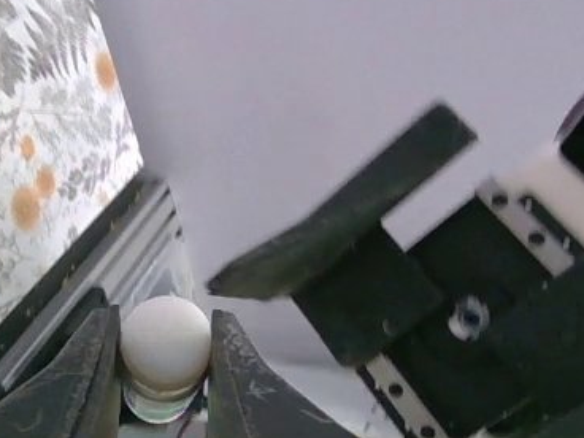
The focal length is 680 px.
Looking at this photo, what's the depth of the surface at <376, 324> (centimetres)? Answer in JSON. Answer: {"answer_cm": 27.9}
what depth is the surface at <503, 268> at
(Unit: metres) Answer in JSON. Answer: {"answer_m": 0.283}
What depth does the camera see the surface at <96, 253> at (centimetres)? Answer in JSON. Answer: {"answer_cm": 69.9}
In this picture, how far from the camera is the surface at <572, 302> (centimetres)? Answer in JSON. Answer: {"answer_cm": 26.3}
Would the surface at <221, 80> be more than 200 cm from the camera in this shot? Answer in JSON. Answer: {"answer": false}
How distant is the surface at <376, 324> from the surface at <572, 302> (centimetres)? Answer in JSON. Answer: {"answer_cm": 6.9}
